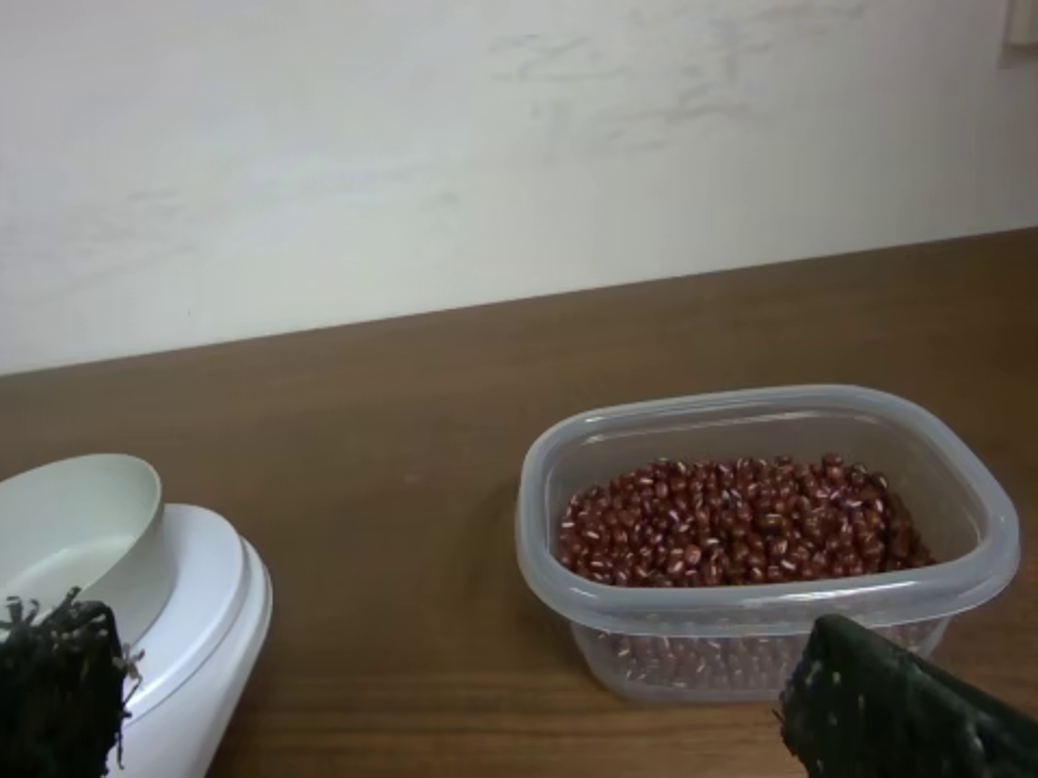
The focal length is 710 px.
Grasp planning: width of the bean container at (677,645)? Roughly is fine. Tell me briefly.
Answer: The bean container at (677,645): about 16 cm.
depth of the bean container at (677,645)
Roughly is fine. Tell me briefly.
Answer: The depth is 23 cm.
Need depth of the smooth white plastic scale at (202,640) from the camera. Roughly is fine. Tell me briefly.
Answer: 29 cm or so.
